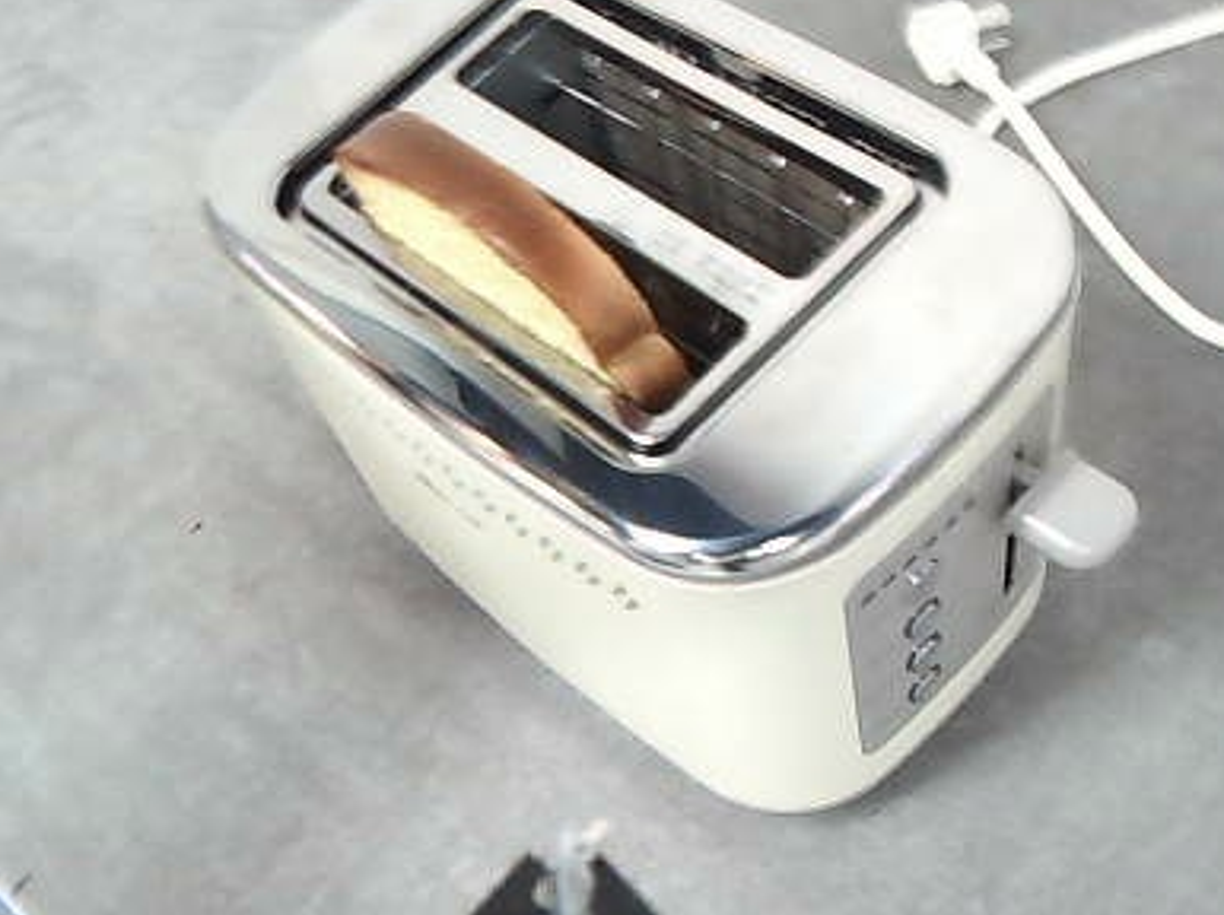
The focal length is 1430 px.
relative to the bread, is the toaster left or right in the picture? Answer in JSON.

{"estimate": "right"}

Up or down in the image: which way must the bread move to reach the toaster? Answer in JSON.

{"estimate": "down"}

